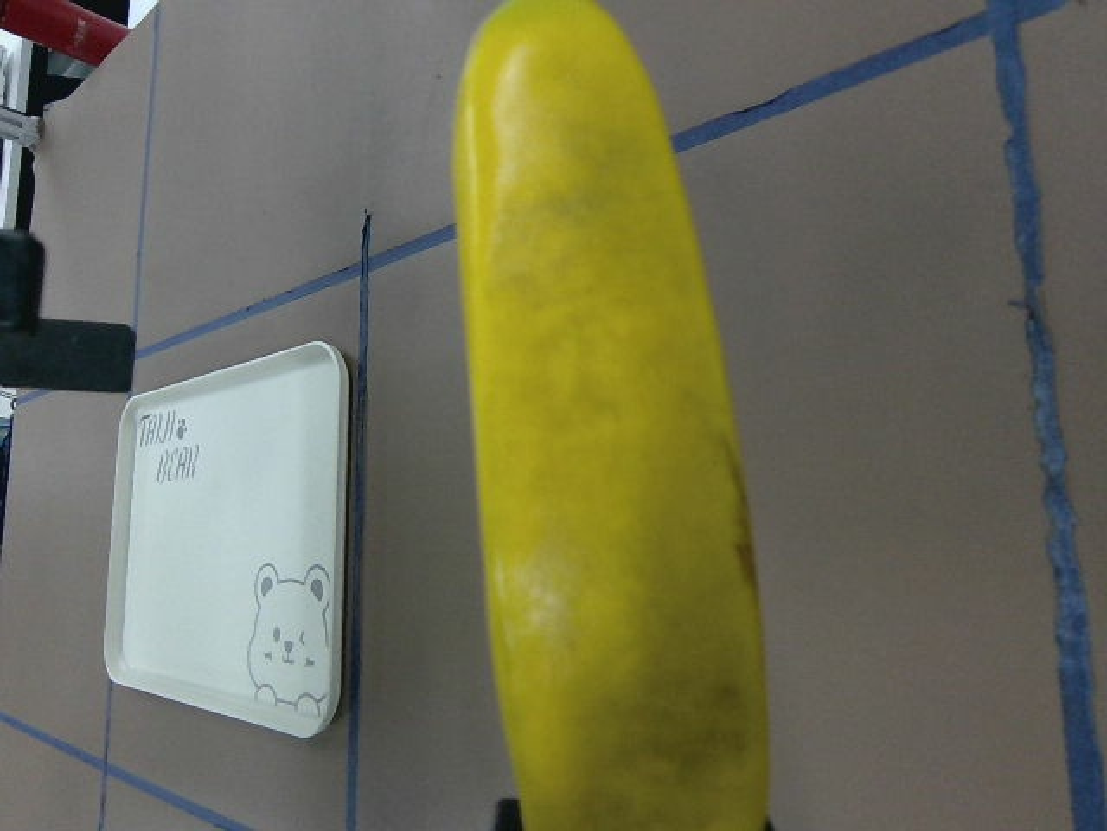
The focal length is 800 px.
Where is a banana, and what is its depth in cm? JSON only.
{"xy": [620, 580], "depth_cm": 11.2}
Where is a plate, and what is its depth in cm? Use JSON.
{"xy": [229, 518], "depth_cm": 64.4}
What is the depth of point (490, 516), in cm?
12.5
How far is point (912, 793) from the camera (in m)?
0.291
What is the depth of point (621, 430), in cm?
11.5
